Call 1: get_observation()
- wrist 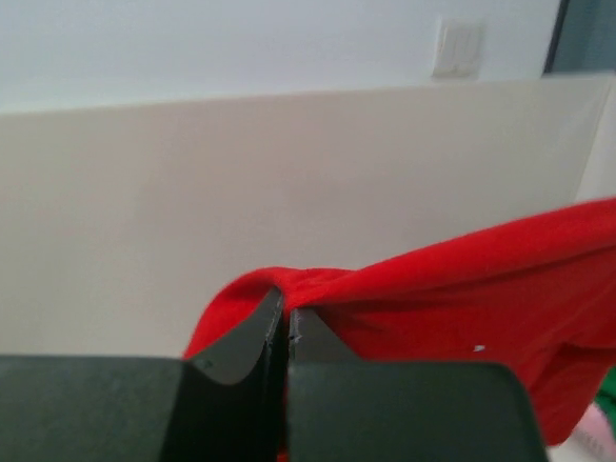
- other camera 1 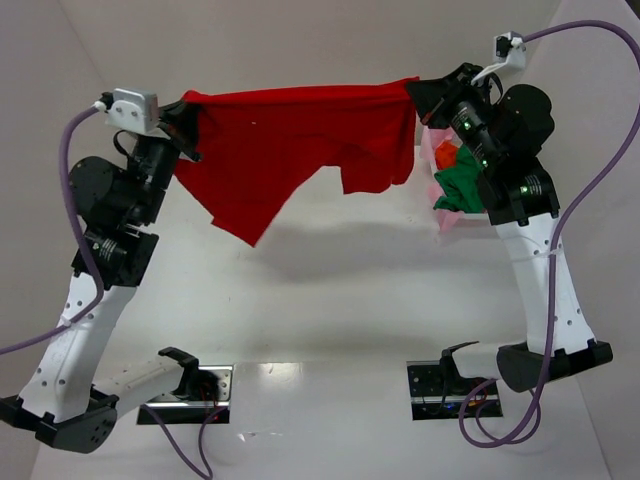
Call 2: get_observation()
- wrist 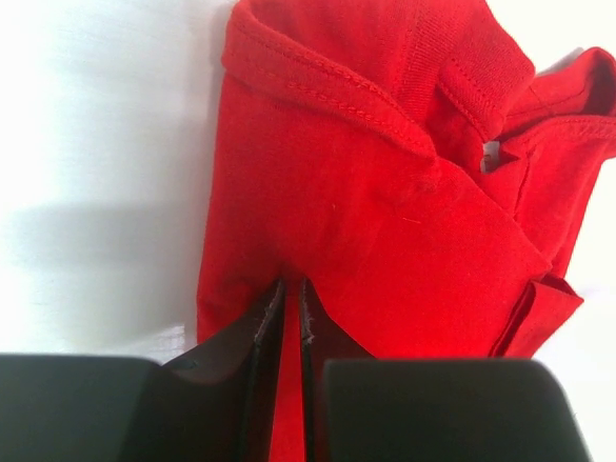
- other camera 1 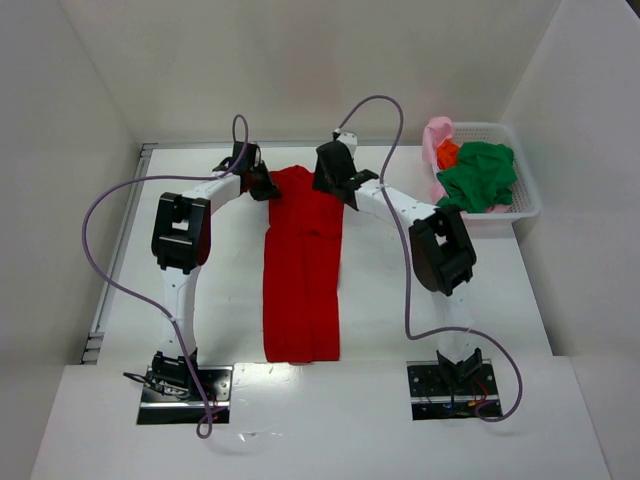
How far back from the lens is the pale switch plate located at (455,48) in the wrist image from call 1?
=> 67.4cm.
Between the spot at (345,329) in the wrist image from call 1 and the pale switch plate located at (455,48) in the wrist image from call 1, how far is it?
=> 66.9cm.
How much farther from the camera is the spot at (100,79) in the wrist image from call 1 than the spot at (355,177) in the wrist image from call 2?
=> 39.1cm.
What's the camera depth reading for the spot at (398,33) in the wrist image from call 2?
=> 12.8cm.
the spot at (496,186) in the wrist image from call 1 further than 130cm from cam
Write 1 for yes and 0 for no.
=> 0
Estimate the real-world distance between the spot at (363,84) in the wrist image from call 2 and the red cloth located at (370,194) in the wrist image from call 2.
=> 3.7cm.
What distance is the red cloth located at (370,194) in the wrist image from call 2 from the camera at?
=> 14.0cm.
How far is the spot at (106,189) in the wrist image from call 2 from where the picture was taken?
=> 11.5cm.
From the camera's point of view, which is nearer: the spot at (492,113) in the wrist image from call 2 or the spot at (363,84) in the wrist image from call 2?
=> The spot at (363,84) in the wrist image from call 2.
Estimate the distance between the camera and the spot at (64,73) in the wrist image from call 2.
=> 10.2cm.
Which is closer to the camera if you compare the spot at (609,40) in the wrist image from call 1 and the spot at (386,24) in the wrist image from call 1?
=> The spot at (386,24) in the wrist image from call 1.
